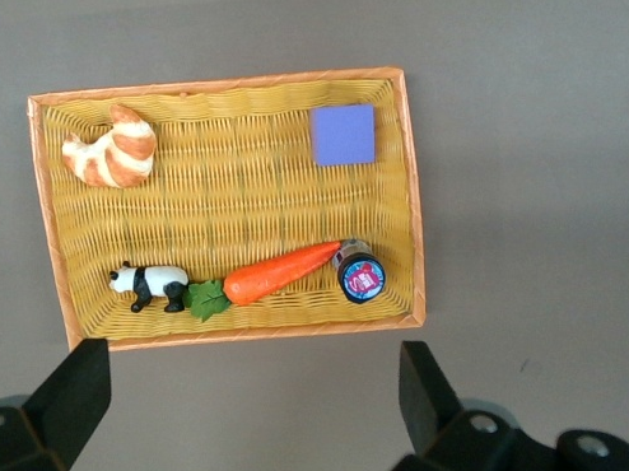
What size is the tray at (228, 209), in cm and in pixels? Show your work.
Physical span ≈ 39.9 cm
Edge pixels: (45, 225), (419, 195)
Span in pixels = √((419 − 45)² + (225 − 195)²) = 375 px
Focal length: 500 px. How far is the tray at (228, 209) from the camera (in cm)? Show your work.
Depth = focal length × physical span / span in pixels = 500 × 39.9 / 375 = 53.2 cm
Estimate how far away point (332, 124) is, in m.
0.514
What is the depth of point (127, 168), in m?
0.531
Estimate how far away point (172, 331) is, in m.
0.549
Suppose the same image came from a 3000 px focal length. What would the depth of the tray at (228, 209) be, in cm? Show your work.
Depth = focal length × physical span / span in pixels = 3000 × 39.9 / 375 = 319.2 cm
